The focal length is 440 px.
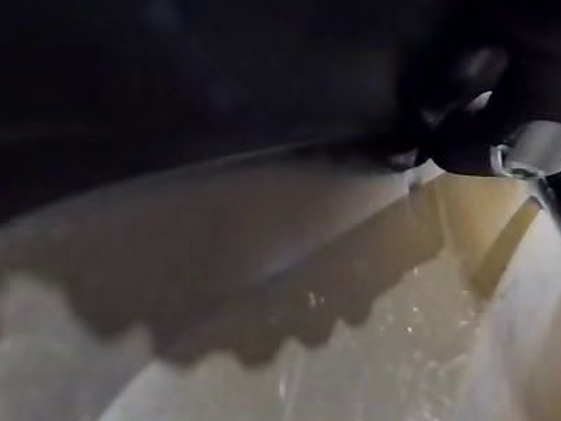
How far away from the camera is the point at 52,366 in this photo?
0.248 ft

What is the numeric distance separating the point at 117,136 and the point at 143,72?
0.01 meters

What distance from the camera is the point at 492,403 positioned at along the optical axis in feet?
0.39

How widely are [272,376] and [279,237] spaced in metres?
0.03

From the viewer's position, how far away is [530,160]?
0.309ft

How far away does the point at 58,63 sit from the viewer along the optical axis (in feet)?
0.24

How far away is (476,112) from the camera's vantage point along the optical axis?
0.10 m

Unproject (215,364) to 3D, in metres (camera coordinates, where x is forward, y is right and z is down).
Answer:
(0.088, -0.013, 0.031)

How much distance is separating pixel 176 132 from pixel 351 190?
0.161 feet

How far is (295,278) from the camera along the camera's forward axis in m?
0.10

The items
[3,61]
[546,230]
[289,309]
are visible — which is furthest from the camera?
[546,230]

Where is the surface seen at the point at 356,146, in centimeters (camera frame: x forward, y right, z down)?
(11.3, 2.0, -1.6)

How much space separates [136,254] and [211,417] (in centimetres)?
3.4

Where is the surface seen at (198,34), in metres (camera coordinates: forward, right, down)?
(0.079, -0.014, -0.031)

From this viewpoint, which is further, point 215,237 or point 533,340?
point 533,340

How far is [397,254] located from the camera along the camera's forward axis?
12.2 cm

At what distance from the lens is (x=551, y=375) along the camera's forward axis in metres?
0.13

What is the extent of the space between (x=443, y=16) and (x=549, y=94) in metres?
0.03

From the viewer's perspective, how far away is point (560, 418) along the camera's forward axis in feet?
0.41

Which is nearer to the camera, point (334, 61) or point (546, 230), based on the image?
point (334, 61)

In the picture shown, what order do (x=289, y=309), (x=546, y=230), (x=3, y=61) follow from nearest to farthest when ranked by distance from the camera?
(x=3, y=61)
(x=289, y=309)
(x=546, y=230)

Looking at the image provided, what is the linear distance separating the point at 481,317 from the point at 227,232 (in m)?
0.08

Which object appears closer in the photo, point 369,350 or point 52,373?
point 52,373
